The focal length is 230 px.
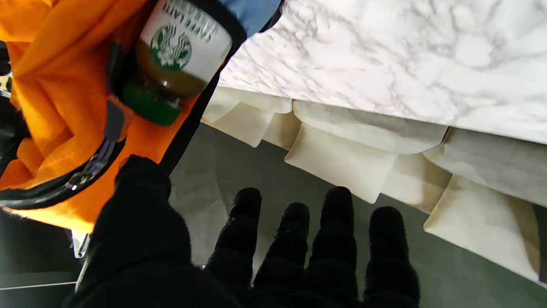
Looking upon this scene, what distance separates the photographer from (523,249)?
44.8cm

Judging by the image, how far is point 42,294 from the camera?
2414 mm

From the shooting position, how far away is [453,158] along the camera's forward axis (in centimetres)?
53.7

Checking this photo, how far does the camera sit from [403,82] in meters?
0.312

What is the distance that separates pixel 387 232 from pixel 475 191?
1.828 feet

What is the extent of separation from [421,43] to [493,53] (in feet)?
0.200

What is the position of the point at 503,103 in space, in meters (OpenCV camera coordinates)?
(0.274, -0.070, 0.268)

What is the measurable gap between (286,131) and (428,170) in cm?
43.0

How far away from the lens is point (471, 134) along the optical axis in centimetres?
52.9

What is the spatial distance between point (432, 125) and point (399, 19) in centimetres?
44.8

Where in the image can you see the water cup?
(175, 63)

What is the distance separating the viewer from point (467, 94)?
28.0cm

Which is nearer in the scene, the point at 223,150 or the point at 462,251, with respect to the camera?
the point at 462,251

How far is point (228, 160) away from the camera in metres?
0.862

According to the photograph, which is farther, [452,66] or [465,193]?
[465,193]

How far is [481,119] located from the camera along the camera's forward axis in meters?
0.318

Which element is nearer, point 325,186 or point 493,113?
point 493,113

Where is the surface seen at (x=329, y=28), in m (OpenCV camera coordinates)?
(0.071, -0.158, 0.272)
